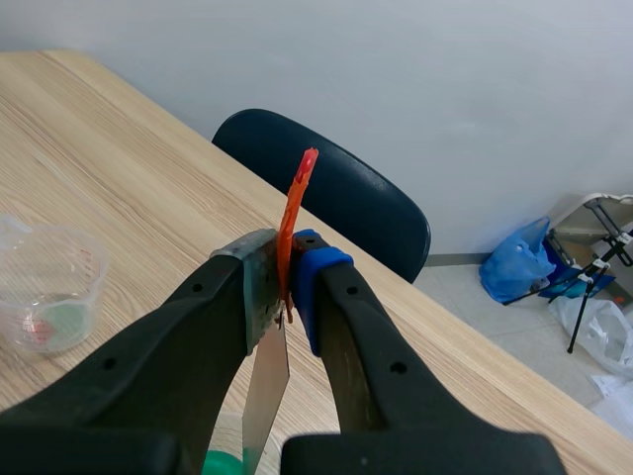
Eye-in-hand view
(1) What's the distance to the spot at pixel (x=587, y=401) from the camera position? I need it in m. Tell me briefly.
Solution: About 1.5 m from the camera.
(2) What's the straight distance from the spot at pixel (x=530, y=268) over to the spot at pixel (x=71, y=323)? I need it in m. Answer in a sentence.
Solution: It comes to 1.8 m.
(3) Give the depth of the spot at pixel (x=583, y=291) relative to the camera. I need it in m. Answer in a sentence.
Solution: It's roughly 1.8 m from the lens.
